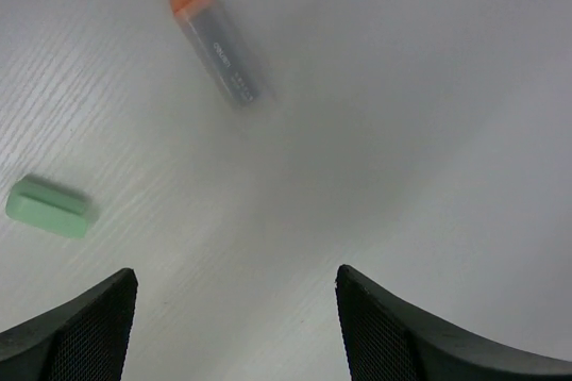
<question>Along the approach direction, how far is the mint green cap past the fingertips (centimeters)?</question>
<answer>7.5</answer>
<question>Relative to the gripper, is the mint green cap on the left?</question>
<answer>yes</answer>
